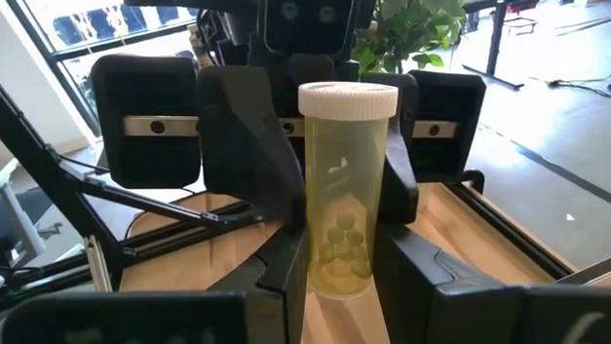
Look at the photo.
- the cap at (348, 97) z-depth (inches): 3.1
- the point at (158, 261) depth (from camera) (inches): 27.0
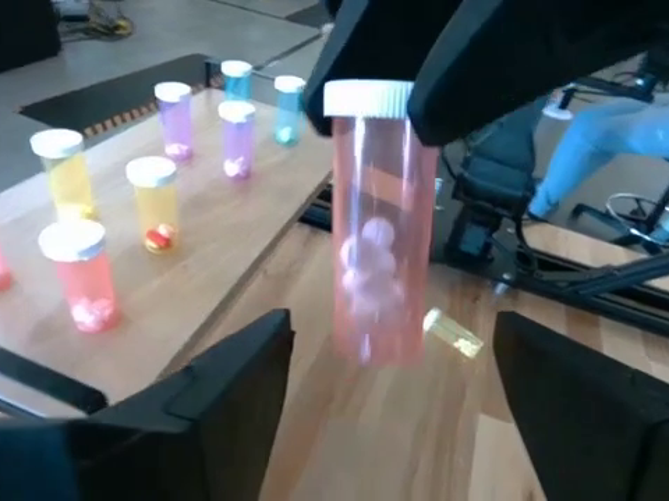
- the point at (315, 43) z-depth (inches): 153.3
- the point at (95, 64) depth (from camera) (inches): 120.9
